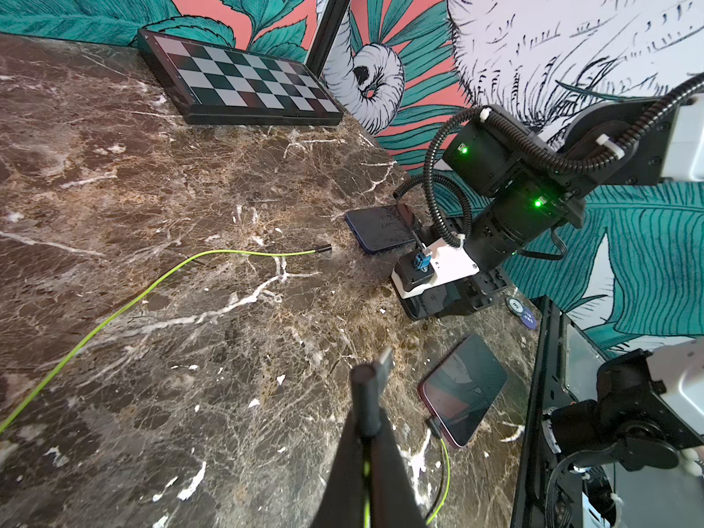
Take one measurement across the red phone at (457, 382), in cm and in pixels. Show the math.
Actual size ≈ 7.7 cm
Edge pixels: (439, 364), (487, 411)
Apparent size = sqrt((487 - 439)^2 + (411 - 364)^2) = 67 px
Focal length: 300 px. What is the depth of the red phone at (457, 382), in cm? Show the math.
Distance = focal length * actual size / apparent size = 300 * 7.7 / 67 = 34.5 cm
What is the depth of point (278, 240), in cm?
34.8
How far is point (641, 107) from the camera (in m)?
0.217
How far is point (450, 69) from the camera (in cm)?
58.5
